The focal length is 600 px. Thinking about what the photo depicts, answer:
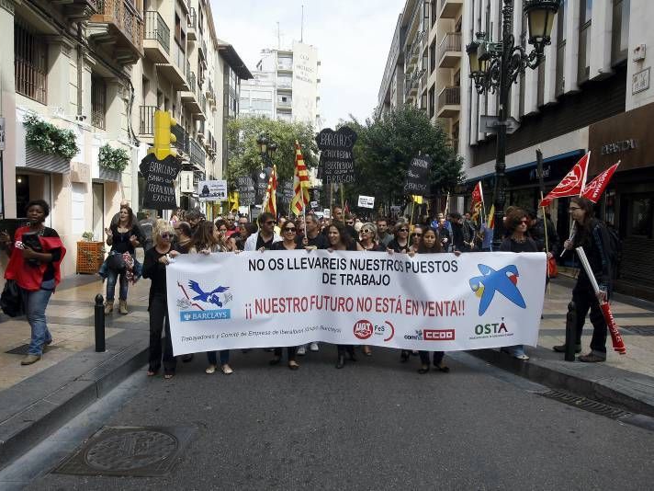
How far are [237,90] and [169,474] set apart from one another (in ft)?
211

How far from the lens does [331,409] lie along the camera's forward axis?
18.0 ft

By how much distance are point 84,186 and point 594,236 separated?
13152 mm

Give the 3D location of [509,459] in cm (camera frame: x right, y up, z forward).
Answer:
(134, -157, 439)

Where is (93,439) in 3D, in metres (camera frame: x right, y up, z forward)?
(-1.86, -1.54, 4.82)

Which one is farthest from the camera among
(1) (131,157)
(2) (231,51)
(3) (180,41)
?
(2) (231,51)

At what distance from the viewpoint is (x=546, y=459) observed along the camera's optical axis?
14.5 feet

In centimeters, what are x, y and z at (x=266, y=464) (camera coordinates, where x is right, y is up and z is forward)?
(-42, -155, 427)

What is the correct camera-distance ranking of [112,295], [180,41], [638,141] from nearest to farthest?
[112,295], [638,141], [180,41]

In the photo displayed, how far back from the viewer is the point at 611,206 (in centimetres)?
1466

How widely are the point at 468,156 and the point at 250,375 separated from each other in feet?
90.0

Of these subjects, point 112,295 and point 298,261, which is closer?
point 298,261

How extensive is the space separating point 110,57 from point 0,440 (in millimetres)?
15439

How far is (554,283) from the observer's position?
51.0 feet

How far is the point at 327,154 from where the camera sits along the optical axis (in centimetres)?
1222

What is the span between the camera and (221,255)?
22.7ft

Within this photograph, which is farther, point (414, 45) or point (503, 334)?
point (414, 45)

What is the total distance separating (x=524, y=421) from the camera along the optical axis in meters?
5.28

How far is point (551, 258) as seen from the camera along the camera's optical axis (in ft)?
28.7

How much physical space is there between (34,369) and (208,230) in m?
2.31

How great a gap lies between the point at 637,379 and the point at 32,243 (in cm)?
648

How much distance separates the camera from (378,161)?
31.7 m

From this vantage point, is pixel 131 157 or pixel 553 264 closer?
pixel 553 264
